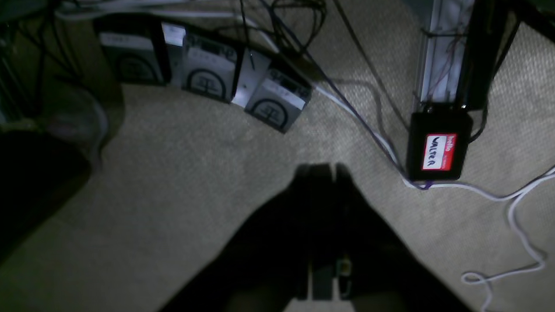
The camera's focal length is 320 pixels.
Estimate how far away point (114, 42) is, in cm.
52.9
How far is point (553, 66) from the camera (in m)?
0.570
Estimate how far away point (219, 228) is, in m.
0.860
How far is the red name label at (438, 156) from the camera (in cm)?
61.5
